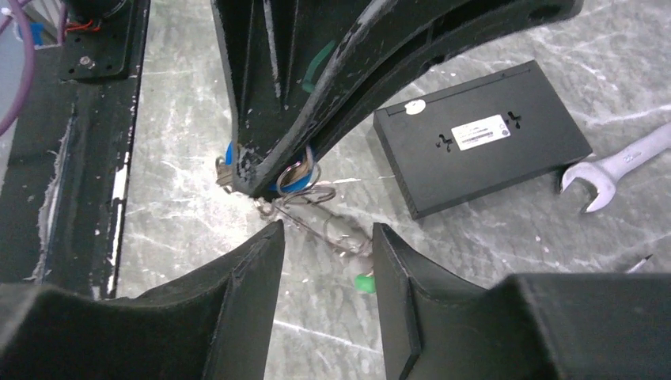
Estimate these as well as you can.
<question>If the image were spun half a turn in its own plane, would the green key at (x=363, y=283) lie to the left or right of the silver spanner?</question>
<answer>right</answer>
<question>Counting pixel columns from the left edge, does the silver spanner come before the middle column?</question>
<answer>no</answer>
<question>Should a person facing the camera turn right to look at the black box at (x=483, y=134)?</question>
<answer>no</answer>
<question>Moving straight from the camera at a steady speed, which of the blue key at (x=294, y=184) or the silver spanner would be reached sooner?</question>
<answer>the blue key</answer>
